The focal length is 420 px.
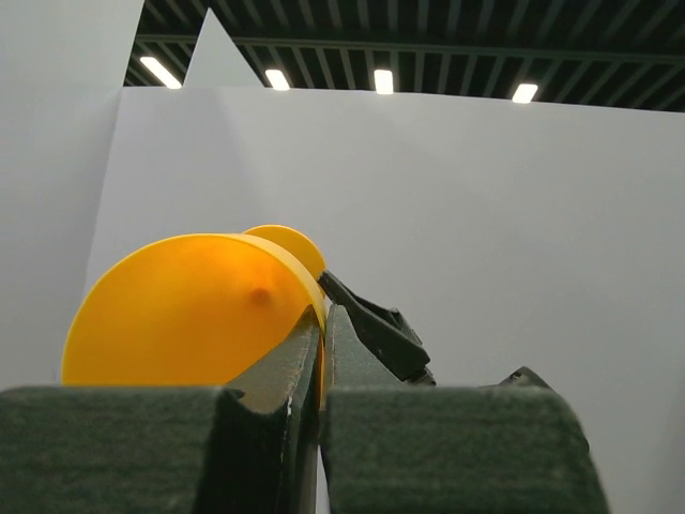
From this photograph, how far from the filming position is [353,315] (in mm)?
235

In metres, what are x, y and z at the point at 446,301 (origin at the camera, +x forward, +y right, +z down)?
(0.620, 0.149, 0.058)

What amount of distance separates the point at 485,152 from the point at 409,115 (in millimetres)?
131

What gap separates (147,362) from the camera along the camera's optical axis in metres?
0.151

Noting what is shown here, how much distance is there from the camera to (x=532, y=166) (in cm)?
61.8

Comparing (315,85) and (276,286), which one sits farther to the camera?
(315,85)

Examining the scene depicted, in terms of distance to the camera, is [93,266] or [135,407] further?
[93,266]

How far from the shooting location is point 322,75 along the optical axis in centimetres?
323.7

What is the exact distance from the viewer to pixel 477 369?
1.988 feet

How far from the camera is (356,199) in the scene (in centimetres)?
65.6

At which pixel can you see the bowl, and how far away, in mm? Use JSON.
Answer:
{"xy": [182, 311], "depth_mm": 161}

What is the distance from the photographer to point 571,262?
598 millimetres

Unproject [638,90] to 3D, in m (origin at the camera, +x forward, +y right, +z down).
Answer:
(2.901, 2.046, -1.201)

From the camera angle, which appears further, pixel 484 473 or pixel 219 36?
pixel 219 36

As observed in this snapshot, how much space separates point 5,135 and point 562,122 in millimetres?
791

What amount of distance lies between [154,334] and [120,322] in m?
0.014

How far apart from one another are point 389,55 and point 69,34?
2.653 meters

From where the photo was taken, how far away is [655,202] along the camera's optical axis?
1.932 ft
